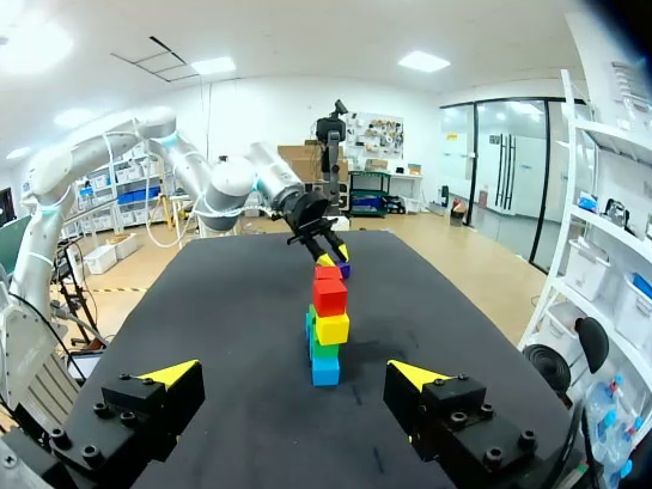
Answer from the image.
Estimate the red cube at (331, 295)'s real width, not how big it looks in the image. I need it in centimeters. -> 3.3 cm.
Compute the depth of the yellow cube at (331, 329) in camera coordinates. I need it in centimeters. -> 26.2 cm.
